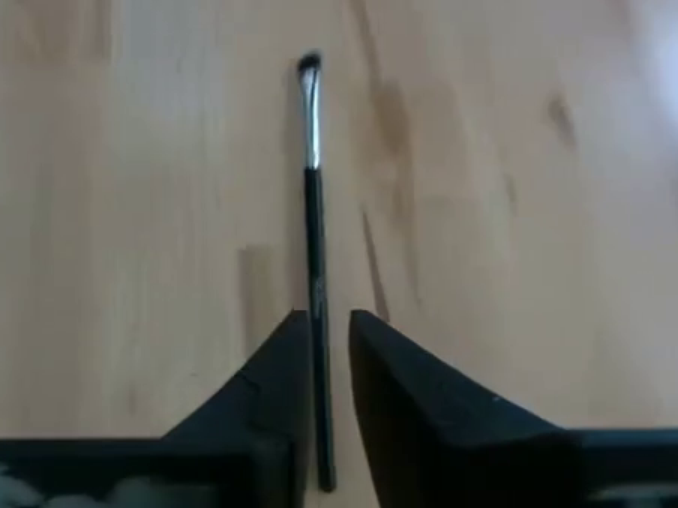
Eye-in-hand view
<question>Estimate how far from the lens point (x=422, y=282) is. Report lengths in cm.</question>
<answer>16.7 cm</answer>
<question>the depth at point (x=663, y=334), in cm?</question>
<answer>17.3 cm</answer>
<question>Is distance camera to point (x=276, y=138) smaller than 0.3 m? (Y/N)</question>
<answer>Y</answer>
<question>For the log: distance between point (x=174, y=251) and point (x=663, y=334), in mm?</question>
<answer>166 mm</answer>
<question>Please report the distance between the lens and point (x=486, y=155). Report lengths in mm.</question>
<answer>186 mm</answer>
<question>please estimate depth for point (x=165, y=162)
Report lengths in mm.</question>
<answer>168 mm</answer>
